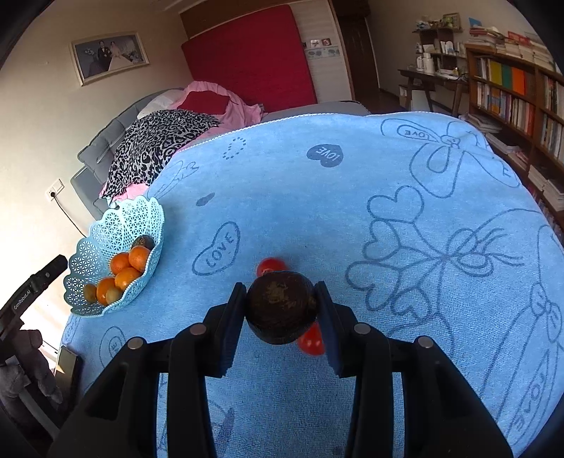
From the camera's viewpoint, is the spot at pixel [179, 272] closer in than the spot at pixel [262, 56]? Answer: Yes.
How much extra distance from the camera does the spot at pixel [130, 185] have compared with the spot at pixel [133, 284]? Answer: ~93.8 centimeters.
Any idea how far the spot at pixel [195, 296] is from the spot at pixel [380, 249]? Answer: ~20.0 centimeters.
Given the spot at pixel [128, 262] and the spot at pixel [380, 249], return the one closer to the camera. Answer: The spot at pixel [380, 249].
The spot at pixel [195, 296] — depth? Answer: ~21.7 centimeters.
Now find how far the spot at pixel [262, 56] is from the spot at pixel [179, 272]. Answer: ~343.8 centimeters.
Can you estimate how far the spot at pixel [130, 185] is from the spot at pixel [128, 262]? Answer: ~120.1 centimeters.
